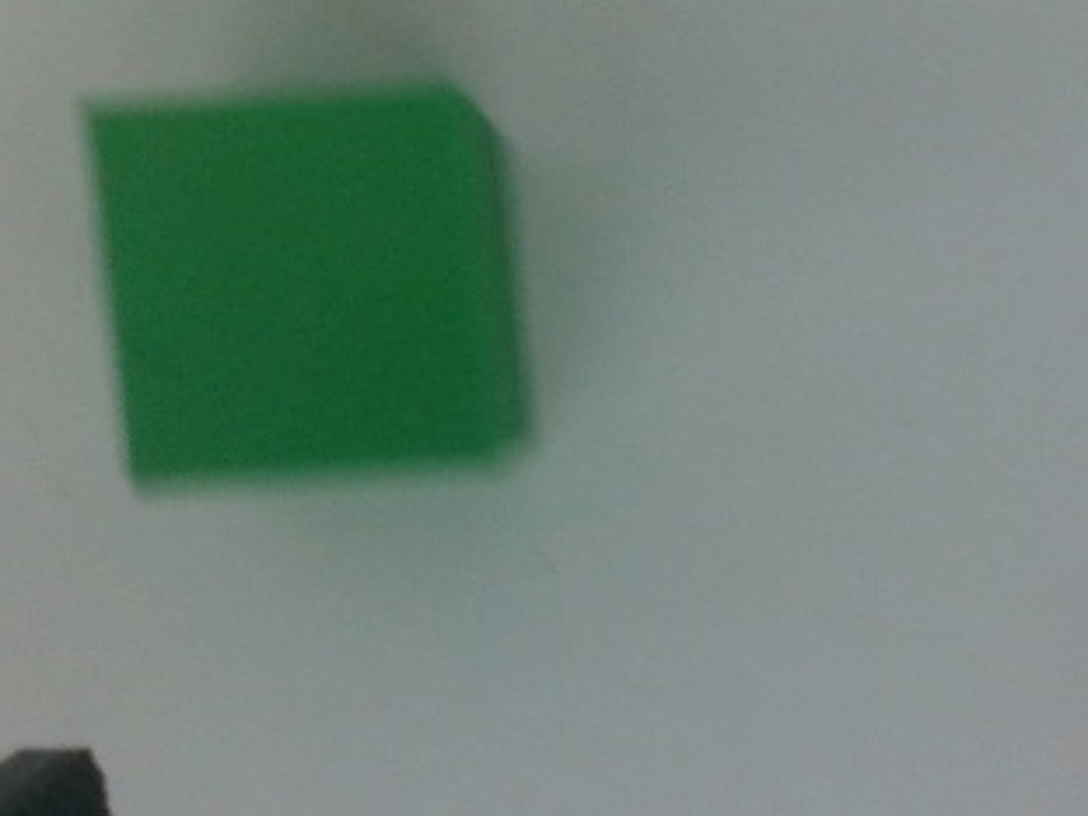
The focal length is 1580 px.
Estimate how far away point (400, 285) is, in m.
0.202
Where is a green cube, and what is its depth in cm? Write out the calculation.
Location: (299, 208)
Opposite edges: (293, 95), (320, 466)
Size in the image = √((320 - 293)² + (466 - 95)²) = 372 px
Physical size ≈ 4.7 cm
Depth = focal length × physical size / size in the image = 1580 × 4.7 / 372 = 20.0 cm
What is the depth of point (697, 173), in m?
0.254
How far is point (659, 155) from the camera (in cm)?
25.4
